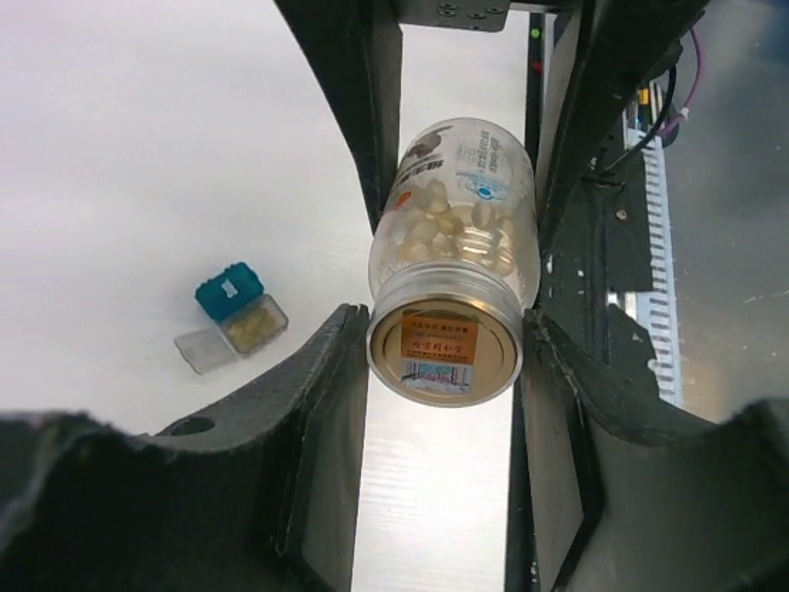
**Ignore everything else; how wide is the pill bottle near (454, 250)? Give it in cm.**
4.9 cm.

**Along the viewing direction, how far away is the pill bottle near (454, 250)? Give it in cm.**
14.2 cm.

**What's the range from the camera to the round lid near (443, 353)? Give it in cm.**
13.9 cm.

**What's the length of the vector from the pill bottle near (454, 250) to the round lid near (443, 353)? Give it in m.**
0.026 m.

